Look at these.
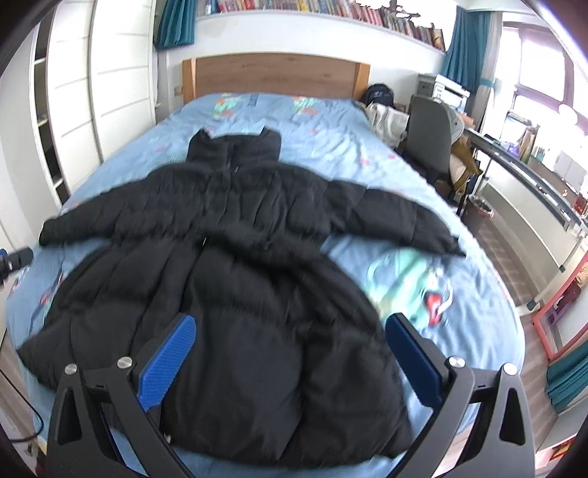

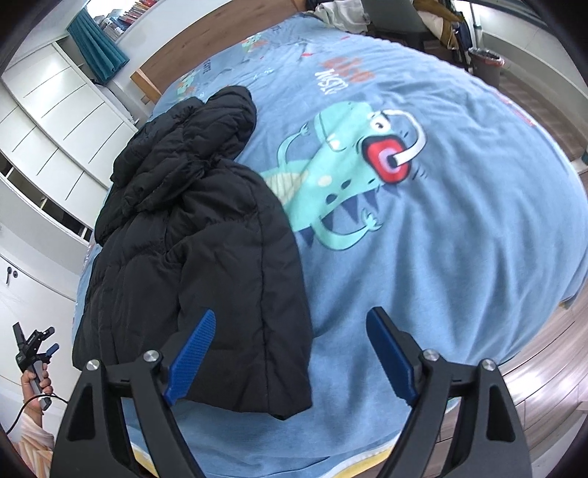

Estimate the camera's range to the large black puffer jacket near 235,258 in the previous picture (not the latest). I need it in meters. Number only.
0.315

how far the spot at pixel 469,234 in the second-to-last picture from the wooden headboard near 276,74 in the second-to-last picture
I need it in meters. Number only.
1.781

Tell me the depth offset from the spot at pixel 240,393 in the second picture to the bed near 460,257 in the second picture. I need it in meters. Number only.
0.029

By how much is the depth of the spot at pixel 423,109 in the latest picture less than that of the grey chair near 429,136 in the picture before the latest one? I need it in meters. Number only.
0.884

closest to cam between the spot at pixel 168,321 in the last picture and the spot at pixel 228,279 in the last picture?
spot at pixel 228,279 in the last picture

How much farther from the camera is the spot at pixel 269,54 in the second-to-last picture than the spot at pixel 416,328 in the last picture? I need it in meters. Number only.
1.172

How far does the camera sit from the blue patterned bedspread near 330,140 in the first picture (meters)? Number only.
0.960

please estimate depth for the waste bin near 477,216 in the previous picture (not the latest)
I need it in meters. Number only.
1.268

